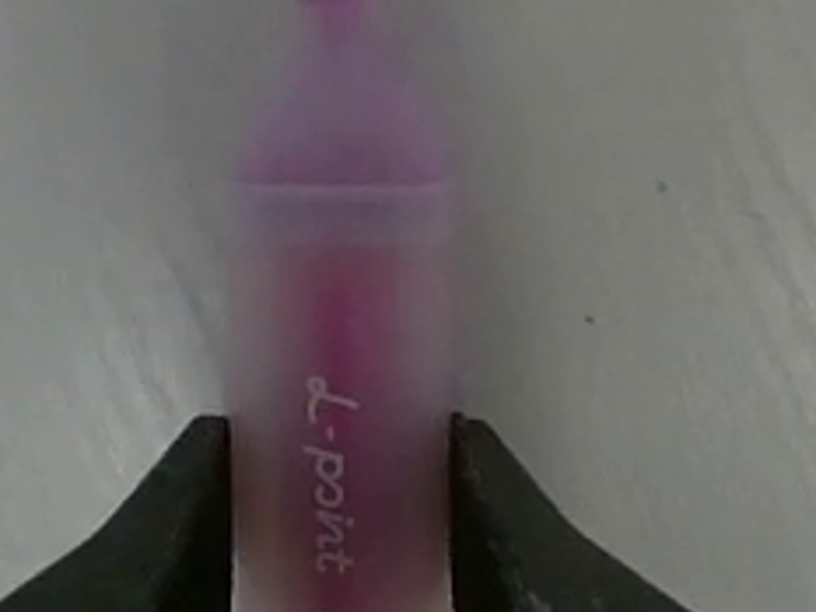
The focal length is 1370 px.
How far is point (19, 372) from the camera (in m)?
0.158
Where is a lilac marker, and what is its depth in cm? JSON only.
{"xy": [341, 379], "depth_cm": 14.0}
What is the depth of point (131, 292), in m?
0.155
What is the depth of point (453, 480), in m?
0.136
